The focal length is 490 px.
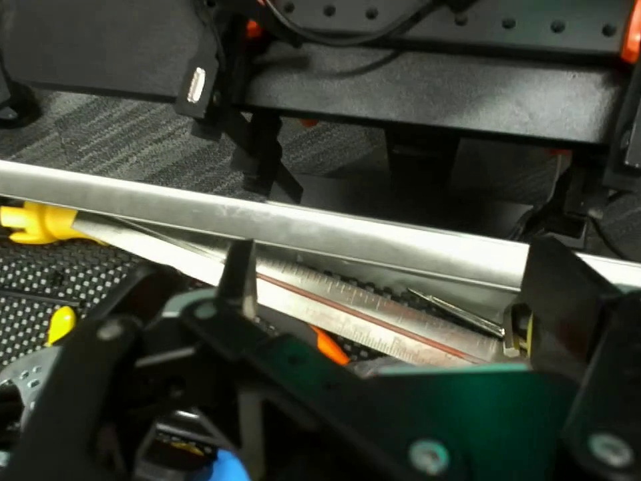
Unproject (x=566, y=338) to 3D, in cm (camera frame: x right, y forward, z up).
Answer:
(6.4, 12.8, -2.6)

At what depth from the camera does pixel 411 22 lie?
31.6 centimetres

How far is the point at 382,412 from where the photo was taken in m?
0.077

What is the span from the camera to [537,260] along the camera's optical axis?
0.490 ft

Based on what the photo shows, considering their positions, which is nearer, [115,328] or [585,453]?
[585,453]

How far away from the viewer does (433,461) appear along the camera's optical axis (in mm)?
68

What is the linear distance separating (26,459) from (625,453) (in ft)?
0.285

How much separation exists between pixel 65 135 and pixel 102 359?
1.494 m

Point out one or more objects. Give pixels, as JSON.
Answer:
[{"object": "black table", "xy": [426, 94]}, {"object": "metal ruler", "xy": [373, 307]}]

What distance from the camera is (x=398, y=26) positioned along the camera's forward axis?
0.316m

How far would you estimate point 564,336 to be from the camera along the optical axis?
129 mm

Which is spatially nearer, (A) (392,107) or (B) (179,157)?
(A) (392,107)

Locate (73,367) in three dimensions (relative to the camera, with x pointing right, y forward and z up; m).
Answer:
(-0.047, 0.093, -0.024)

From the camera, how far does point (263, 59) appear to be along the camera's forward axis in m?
0.350

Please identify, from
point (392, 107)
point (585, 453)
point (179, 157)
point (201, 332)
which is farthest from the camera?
point (179, 157)

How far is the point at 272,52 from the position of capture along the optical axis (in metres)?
0.350

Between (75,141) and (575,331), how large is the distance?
1490mm

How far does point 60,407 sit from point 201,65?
27.3cm
